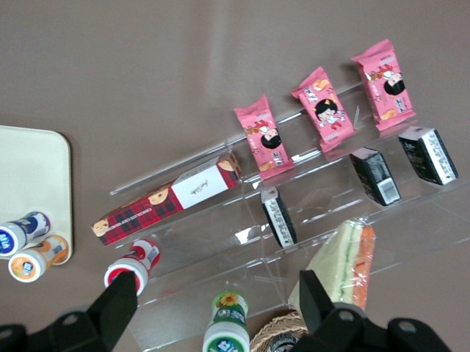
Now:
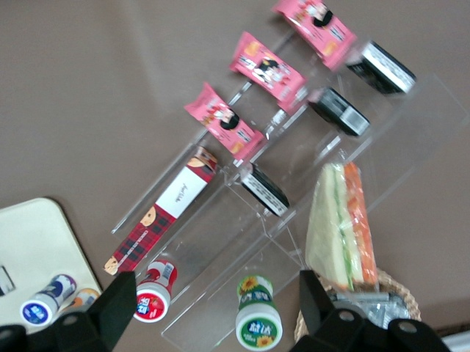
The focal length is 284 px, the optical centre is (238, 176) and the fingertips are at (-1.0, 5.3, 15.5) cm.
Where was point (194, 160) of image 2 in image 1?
[226, 163]
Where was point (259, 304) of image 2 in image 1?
[235, 324]
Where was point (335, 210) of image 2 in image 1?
[343, 267]
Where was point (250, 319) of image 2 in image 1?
[222, 336]
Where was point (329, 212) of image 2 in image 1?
[336, 266]
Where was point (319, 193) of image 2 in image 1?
[332, 243]
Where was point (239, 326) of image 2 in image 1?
[209, 340]
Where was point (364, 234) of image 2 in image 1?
[361, 299]
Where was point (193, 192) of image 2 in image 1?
[211, 191]
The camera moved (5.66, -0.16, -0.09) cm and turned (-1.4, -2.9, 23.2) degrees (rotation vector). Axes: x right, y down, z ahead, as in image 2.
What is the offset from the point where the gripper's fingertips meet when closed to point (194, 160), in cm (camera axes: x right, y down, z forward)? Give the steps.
Same point in image 1: (226, 163)
Lens distortion: small
Corrected for the turn = (226, 163) rotated by (1.4, 2.9, -23.2) degrees = (234, 159)
Parallax in x = 234 − 194 = 40 px
Pixels from centre = 234 − 238 = -4 px
Depth = (focal length × move right − pixels from centre × move ahead) ÷ parallax = (284 × 5.66 − (-4) × (-0.09)) ÷ 40 = (1607.44 − 0.36) ÷ 40 = 1607.08 ÷ 40 = 40.2 cm
Right of the camera = (x − centre x) × depth ÷ focal length = (194 − 238) × 40.2 ÷ 284 = -6.2 cm
Down from the camera = (y − centre y) × depth ÷ focal length = (160 − 176) × 40.2 ÷ 284 = -2.3 cm
Offset = (right, down, depth) − fingertips = (-6.2, -2.3, 40.2) − (-1.0, 5.3, 15.5) = (-5.2, -7.6, 24.7) cm
If I closed now, would that point be between the fingertips? no
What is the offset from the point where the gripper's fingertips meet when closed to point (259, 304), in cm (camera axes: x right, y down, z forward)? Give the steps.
Same point in image 1: (235, 324)
Lens distortion: small
Corrected for the turn = (235, 324) rotated by (1.4, 2.9, -23.2) degrees = (306, 303)
Parallax in x = 306 − 259 = 47 px
Pixels from centre = 306 − 238 = 68 px
Depth = (focal length × move right − pixels from centre × move ahead) ÷ parallax = (284 × 5.66 − 68 × (-0.09)) ÷ 47 = (1607.44 − (-6.12)) ÷ 47 = 1613.56 ÷ 47 = 34.3 cm
Right of the camera ≈ 2.6 cm
Down from the camera ≈ 15.6 cm
Offset = (right, down, depth) − fingertips = (2.6, 15.6, 34.3) − (-1.0, 5.3, 15.5) = (3.6, 10.3, 18.8) cm
If I closed now, would that point be between the fingertips? no
